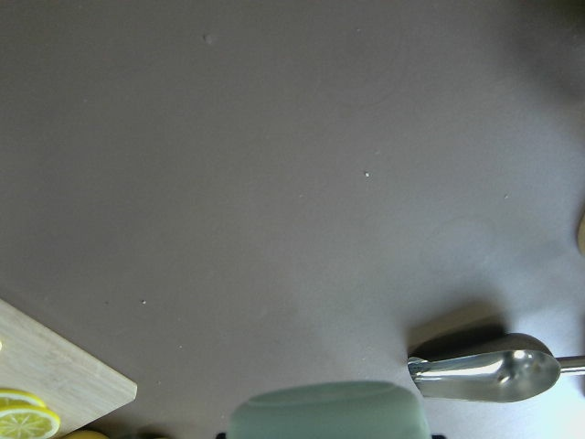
Check: the spot at pixel (252,38) nearer than 600 millimetres to camera? True or false?
true

Depth to the spot at pixel (79,114), please. Use a full sentence.
The picture puts the spot at pixel (79,114) at a depth of 246 millimetres.

Which one is deeper in the image, the spot at pixel (398,147) or the spot at pixel (61,337)? Use a full sentence.
Ranking the spot at pixel (61,337) and the spot at pixel (398,147) by depth, the farther comes out as the spot at pixel (61,337).

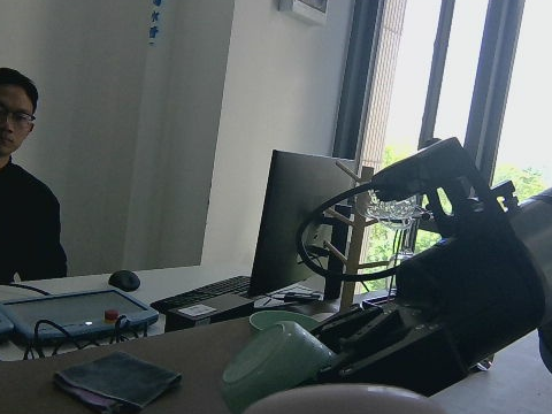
Check: the spot at pixel (24,332) nearer than 3000 millimetres to camera? True or false?
true

Depth to the spot at pixel (531,369), please. Use a full sentence.
The picture puts the spot at pixel (531,369) at a depth of 1006 millimetres.

Which one is deeper in the image, the spot at pixel (152,345) or the spot at pixel (511,276)? Use a full sentence.
Ranking the spot at pixel (511,276) and the spot at pixel (152,345) by depth, the farther comes out as the spot at pixel (152,345).

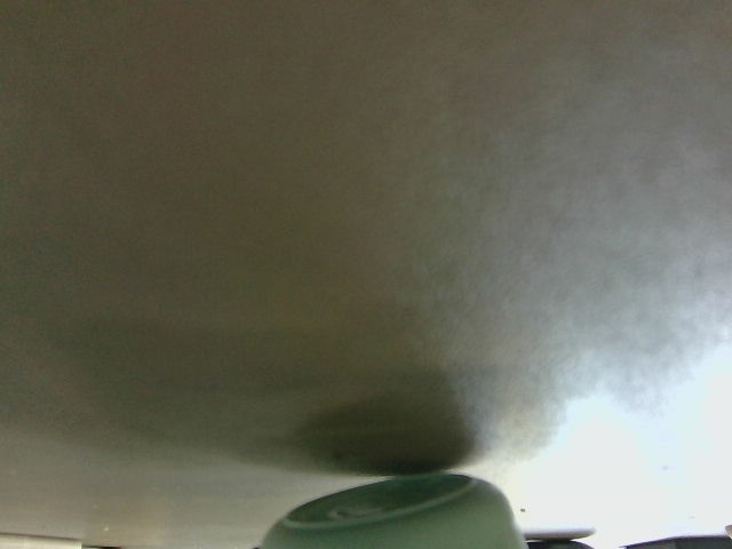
Check: the spot at pixel (477,323) nearer than 200 millimetres to camera? True or false?
true

Depth to the spot at pixel (418,508), please. Use a full sentence.
The picture puts the spot at pixel (418,508) at a depth of 113 millimetres.

Which one is deeper in the image, the spot at pixel (697,205) or the spot at pixel (547,419)? Use a full sentence.
Ranking the spot at pixel (547,419) and the spot at pixel (697,205) by depth, the farther comes out as the spot at pixel (547,419).

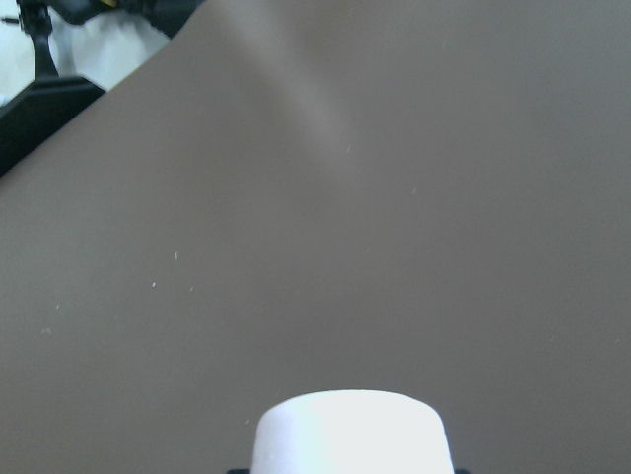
Check: the spot at pixel (377,253) nearer than 200 millimetres to camera? True or false?
false

Depth to the spot at pixel (277,142), please. Use a full sentence.
The picture puts the spot at pixel (277,142) at a depth of 430 millimetres.

